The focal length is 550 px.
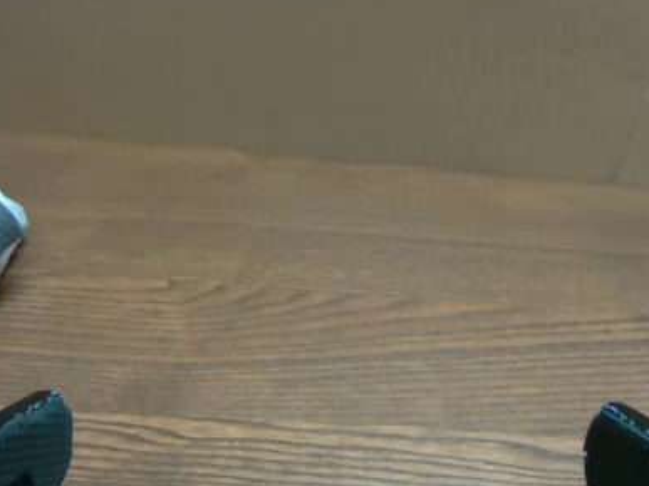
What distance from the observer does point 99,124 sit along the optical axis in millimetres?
594

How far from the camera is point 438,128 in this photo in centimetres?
59.7

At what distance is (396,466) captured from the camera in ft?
0.931

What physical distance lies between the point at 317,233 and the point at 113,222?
0.563ft

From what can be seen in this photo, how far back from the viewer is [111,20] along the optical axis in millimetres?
530

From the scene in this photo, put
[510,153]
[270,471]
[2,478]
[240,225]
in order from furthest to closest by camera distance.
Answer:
1. [510,153]
2. [240,225]
3. [270,471]
4. [2,478]

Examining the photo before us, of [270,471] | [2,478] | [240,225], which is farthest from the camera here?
[240,225]

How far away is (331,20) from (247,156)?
0.168m

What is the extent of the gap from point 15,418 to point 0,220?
0.967 ft

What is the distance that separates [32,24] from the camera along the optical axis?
1.745ft

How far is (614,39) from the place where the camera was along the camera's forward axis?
543 millimetres

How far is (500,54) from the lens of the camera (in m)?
0.551

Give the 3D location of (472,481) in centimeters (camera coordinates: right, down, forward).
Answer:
(7.6, 12.3, 28.0)

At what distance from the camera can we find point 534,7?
525 millimetres

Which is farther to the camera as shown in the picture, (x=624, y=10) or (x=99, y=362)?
(x=624, y=10)

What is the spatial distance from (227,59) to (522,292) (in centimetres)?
36.3

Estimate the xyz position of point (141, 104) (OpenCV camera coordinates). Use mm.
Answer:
(-194, -148, 579)

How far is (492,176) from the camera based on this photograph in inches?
24.13

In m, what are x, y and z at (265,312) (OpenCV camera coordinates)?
(-0.040, 0.048, 0.378)

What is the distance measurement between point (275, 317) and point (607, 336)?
0.240 meters

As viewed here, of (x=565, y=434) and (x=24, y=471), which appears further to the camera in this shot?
(x=565, y=434)

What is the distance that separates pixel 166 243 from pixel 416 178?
28.4cm
